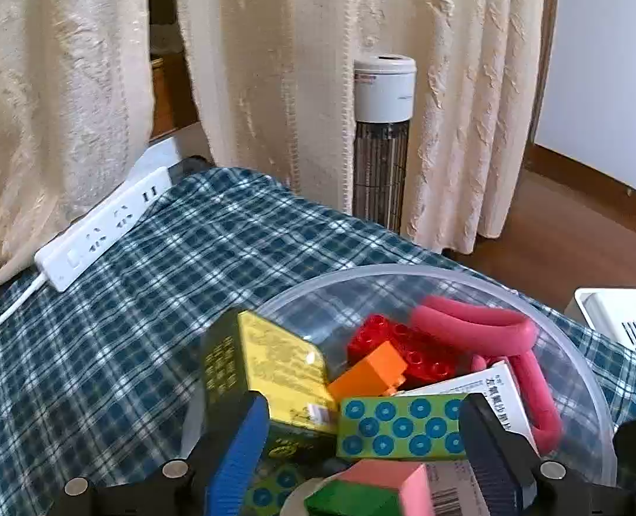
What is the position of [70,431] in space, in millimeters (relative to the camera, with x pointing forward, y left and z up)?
(189, 180, -112)

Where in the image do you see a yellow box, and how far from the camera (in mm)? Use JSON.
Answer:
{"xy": [273, 363], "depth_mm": 158}

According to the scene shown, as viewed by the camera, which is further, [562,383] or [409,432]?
[562,383]

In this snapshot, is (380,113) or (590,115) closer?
(380,113)

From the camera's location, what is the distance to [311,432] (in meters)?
0.143

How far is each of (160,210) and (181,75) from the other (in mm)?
200

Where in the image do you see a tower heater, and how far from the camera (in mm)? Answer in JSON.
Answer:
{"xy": [384, 140], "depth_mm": 553}

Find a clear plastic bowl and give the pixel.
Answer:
(577,394)

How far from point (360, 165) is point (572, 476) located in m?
0.553

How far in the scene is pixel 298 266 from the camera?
0.296 meters

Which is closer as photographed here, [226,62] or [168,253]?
[168,253]

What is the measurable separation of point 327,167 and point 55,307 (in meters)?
0.393

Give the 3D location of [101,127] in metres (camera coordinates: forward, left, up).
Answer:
(0.279, 0.203, 0.127)

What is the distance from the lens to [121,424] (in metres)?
0.193

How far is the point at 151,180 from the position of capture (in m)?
0.386

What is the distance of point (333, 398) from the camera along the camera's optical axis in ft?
0.553

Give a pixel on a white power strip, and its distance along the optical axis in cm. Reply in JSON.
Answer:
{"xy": [102, 233], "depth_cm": 34.1}

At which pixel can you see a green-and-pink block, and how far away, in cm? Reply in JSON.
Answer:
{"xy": [367, 515], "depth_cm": 9.5}

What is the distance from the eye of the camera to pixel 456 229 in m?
1.272

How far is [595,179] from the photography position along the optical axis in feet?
5.992

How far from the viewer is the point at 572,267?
4.305 ft

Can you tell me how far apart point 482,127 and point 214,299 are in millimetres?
1029
